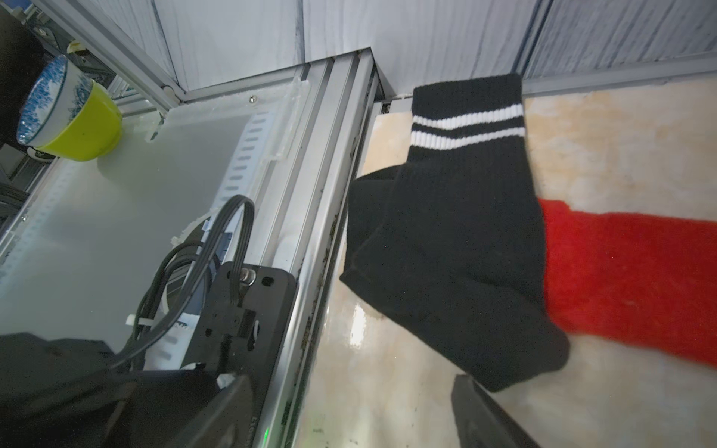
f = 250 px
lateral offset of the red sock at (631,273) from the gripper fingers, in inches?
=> 4.8in right
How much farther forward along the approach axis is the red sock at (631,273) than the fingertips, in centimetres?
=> 3.1cm
